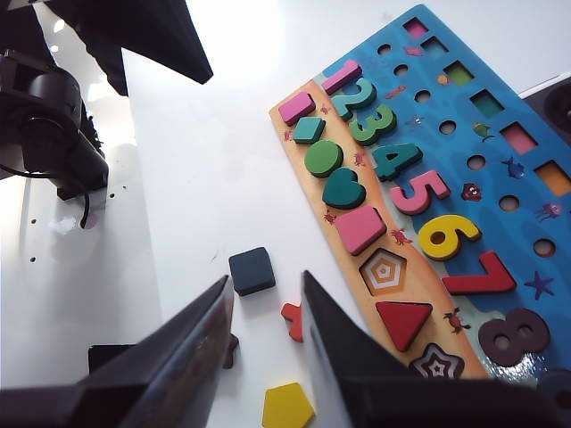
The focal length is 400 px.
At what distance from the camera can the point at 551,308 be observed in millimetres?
246

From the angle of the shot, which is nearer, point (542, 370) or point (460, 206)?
point (542, 370)

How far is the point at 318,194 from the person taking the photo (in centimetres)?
35.3

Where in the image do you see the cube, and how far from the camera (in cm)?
(251, 270), 32.7 cm

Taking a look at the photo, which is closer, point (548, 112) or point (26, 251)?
point (548, 112)

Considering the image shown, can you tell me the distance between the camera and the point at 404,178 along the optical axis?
1.044 feet

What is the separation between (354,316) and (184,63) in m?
0.216

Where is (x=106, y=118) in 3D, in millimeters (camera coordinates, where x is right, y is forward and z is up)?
(-239, 529, 123)

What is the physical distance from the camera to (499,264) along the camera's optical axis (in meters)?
0.263

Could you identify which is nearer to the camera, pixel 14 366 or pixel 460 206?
pixel 460 206

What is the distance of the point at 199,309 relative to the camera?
3.69 inches

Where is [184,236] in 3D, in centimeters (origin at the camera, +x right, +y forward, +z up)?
(-9.8, 37.2, -2.2)

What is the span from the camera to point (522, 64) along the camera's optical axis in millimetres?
361

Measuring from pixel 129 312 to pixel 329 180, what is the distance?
0.226m

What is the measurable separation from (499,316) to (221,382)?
0.197 m

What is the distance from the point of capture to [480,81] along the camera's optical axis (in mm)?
321

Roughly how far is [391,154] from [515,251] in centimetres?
11.4

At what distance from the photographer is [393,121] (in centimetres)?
33.8
